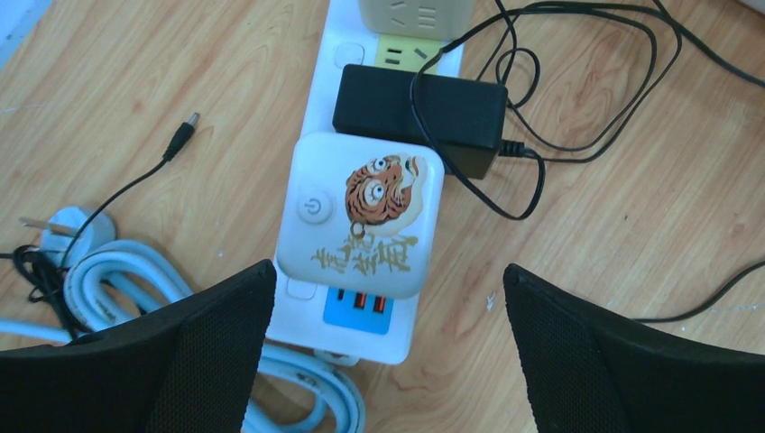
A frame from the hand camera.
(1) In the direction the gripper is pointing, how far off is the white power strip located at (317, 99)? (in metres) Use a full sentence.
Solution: Ignoring sideways offset, the white power strip located at (317, 99) is ahead of the fingertips along the gripper's axis by 0.10m.
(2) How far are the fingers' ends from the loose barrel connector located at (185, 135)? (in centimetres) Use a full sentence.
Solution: The loose barrel connector located at (185, 135) lies roughly 17cm from the fingertips.
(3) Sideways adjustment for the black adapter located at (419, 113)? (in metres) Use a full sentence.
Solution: The side offset from the fingertips to the black adapter located at (419, 113) works out to 0.01m to the right.
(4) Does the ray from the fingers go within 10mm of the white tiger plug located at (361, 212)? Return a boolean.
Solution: false
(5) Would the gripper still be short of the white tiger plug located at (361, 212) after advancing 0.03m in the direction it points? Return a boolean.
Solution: false
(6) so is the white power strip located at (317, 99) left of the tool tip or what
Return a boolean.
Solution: true
